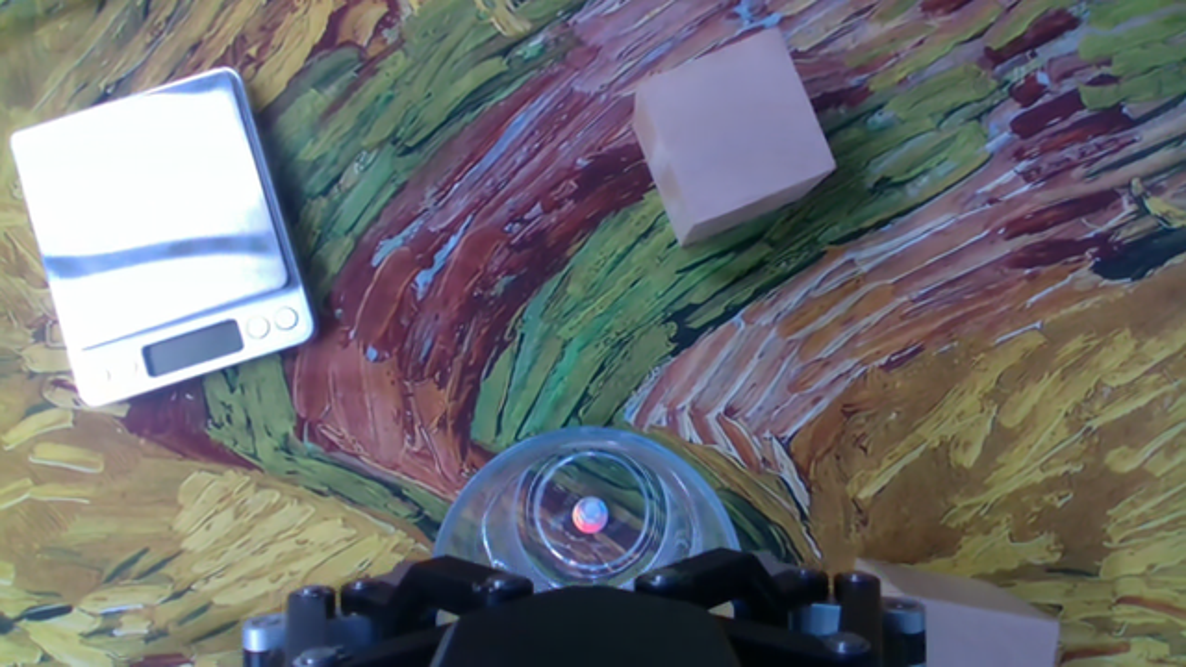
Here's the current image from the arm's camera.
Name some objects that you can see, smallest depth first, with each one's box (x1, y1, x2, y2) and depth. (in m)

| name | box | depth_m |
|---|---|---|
| pink block | [856, 560, 1060, 667] | 0.304 |
| pink block | [634, 30, 836, 245] | 0.315 |
| silver digital scale | [11, 69, 315, 406] | 0.361 |
| clear glass cup | [434, 428, 738, 591] | 0.363 |

